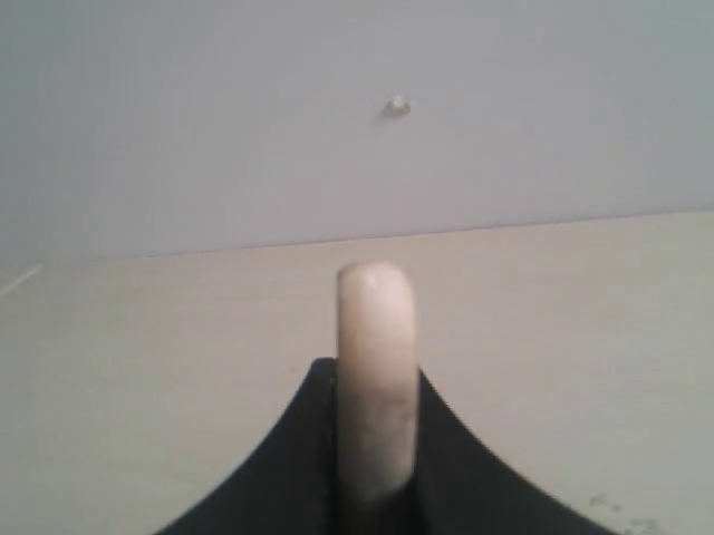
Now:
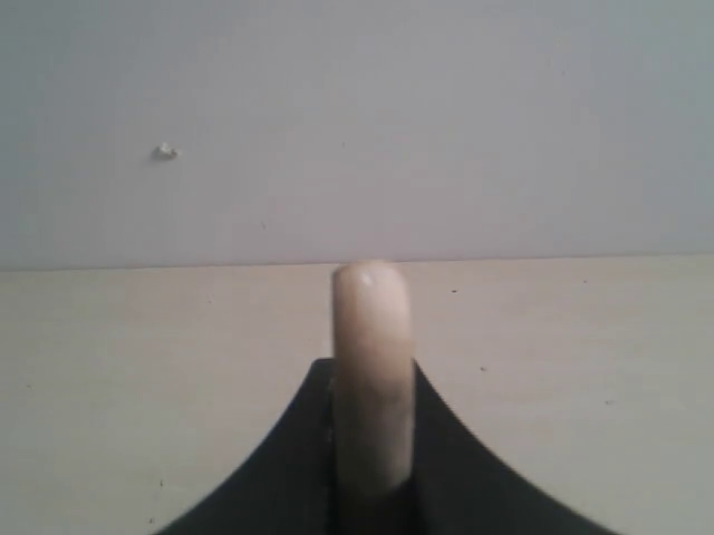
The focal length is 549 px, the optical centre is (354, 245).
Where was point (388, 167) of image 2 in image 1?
[679, 86]
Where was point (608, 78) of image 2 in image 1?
out of view
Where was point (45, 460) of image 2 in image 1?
hidden
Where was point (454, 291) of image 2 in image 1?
out of view
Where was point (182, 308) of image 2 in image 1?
[424, 277]
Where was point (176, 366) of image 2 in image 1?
[444, 344]
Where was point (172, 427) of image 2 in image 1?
[468, 419]
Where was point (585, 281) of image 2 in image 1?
out of view
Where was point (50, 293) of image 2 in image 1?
[280, 267]
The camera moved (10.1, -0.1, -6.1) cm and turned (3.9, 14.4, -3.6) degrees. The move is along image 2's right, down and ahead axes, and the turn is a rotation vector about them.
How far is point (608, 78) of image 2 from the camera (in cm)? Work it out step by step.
Same point in image 1: out of view, so can't triangulate
Estimated depth ≈ 46.2 cm
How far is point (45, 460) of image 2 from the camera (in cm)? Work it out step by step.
Same point in image 1: hidden, so can't triangulate
Estimated depth ≈ 35.6 cm
